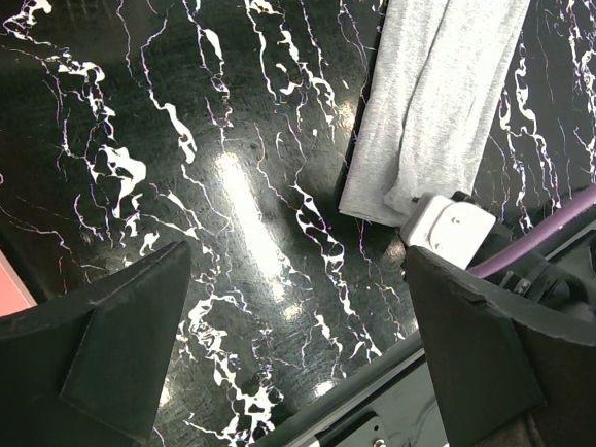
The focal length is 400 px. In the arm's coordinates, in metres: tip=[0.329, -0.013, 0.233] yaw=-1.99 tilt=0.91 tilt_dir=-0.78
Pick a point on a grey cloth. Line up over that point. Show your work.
Grey cloth: pixel (458, 4)
Going straight down, the gripper lands at: (195, 215)
Error right in the image ≈ 0.285 m
Error up in the image ≈ 0.234 m
Image right, in the arm's axes = (cos(yaw), sin(yaw)) = (cos(-1.99), sin(-1.99)) = (-0.407, -0.913)
Image up, in the arm's axes = (-sin(yaw), cos(yaw)) = (0.913, -0.407)
Move = error right × image right + error up × image up = 0.285 × (-0.407, -0.913) + 0.234 × (0.913, -0.407) = (0.098, -0.355) m
Target = tip + move = (0.329, -0.013) + (0.098, -0.355) = (0.427, -0.368) m
Length of the move = √(0.098² + (-0.355)²) = 0.368 m
Lined up to begin with (within 0.02 m)? 0.368 ≥ 0.02, so no
